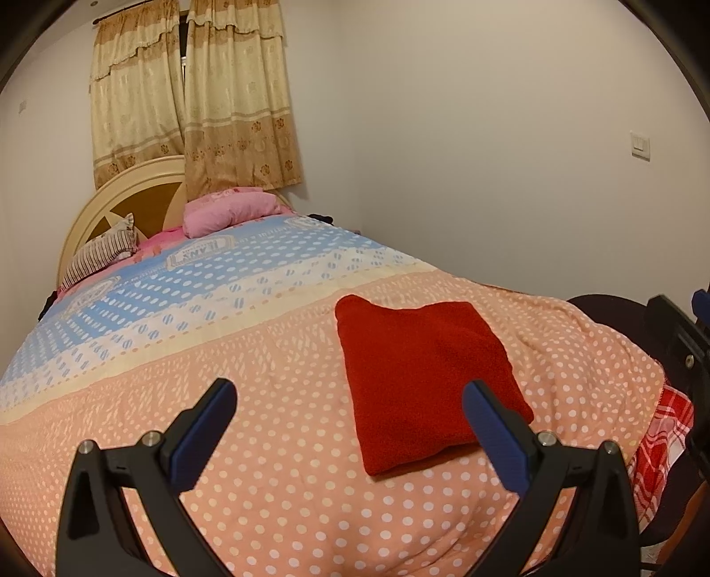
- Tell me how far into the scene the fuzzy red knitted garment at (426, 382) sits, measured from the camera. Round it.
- 30 cm
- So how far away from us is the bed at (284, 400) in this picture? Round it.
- 35 cm
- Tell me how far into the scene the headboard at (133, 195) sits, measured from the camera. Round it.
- 135 cm
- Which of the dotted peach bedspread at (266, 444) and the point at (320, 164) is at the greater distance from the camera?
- The point at (320, 164)
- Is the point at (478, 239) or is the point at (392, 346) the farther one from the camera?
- The point at (478, 239)
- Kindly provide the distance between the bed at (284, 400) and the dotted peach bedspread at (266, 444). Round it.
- 7 cm
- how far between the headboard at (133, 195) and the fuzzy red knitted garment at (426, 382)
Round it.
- 207 cm
